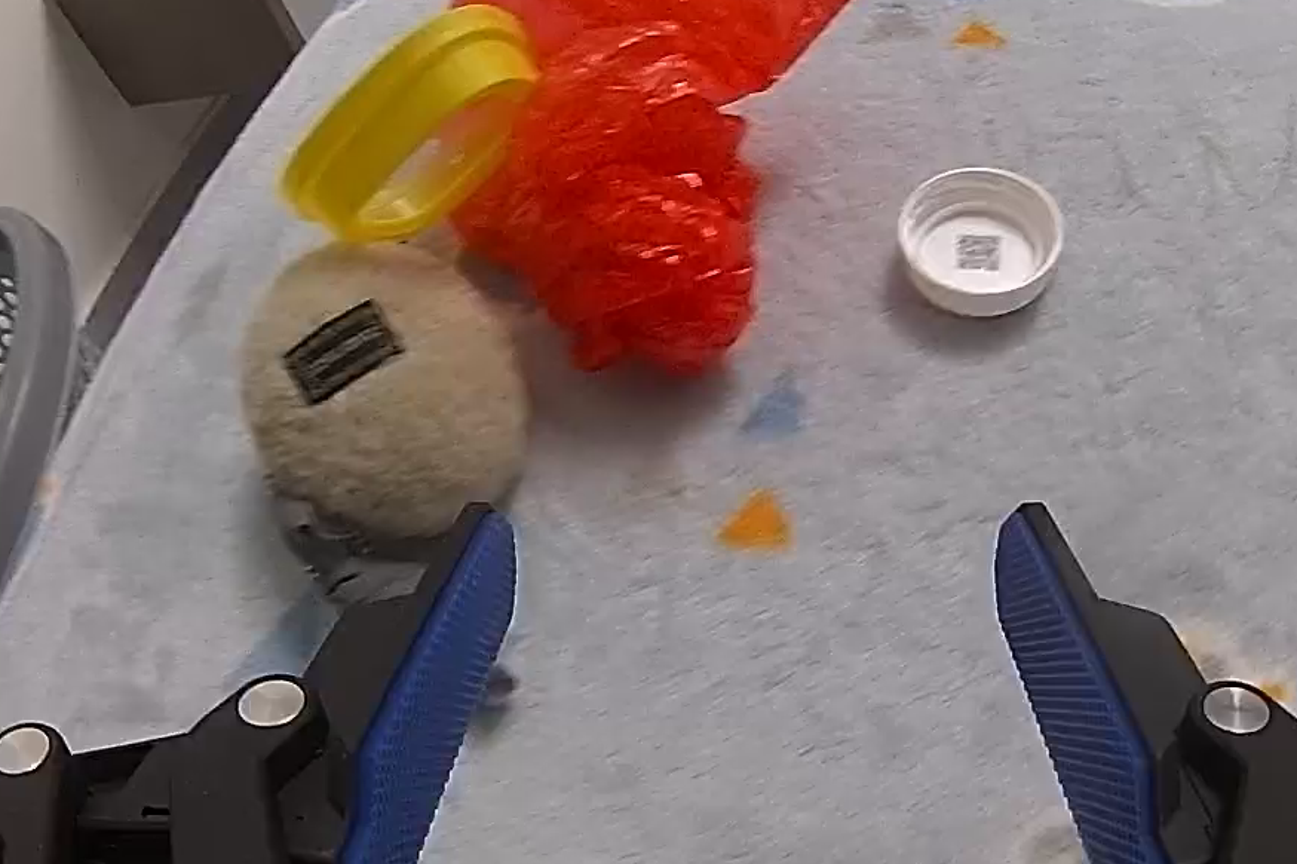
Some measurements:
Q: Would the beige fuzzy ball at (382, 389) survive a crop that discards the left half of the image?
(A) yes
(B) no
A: (B) no
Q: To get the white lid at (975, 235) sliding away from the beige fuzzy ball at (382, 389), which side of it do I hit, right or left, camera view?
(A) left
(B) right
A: (A) left
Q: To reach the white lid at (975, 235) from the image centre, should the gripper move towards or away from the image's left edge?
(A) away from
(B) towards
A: (A) away from
